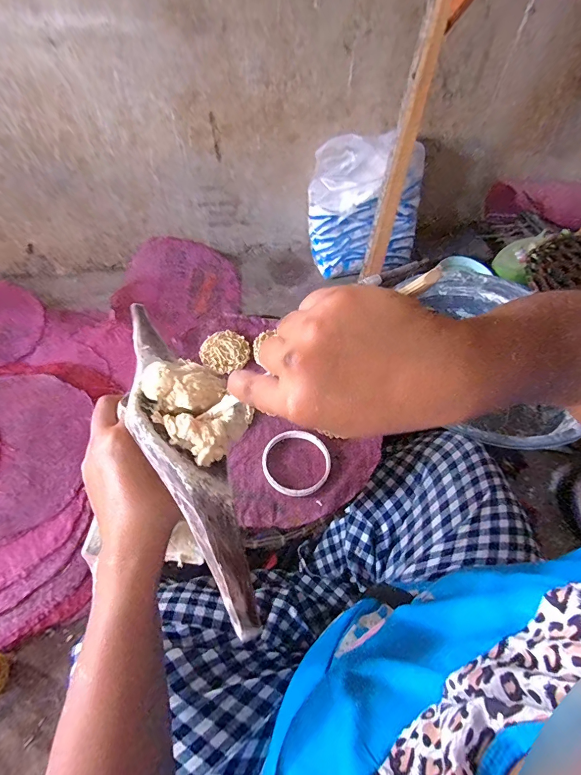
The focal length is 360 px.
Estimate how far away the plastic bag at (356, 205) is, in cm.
91.6
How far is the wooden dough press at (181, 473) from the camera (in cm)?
25.0
